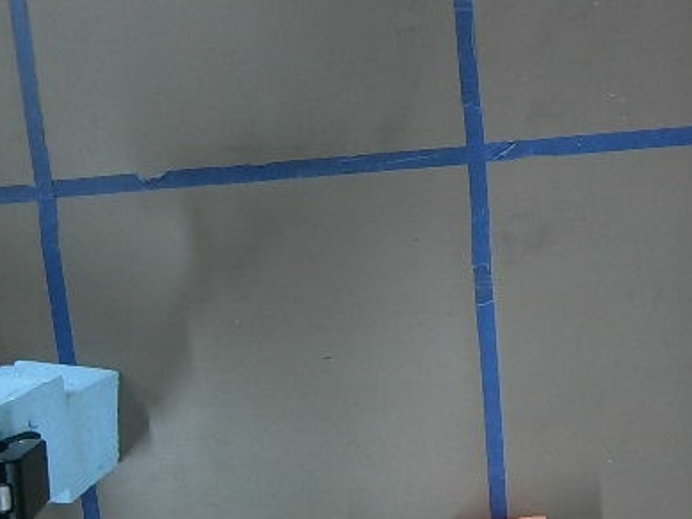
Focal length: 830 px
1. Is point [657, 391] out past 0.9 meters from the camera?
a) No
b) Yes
a)
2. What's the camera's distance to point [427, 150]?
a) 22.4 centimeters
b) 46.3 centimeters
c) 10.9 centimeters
b)
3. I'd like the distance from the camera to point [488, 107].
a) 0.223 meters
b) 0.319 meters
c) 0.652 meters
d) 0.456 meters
d)
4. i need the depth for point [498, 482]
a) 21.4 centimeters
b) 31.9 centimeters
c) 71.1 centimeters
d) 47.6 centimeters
d)
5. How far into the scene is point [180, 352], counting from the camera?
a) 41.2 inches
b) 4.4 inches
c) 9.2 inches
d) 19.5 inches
d)
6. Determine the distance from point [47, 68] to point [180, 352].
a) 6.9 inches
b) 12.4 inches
a)
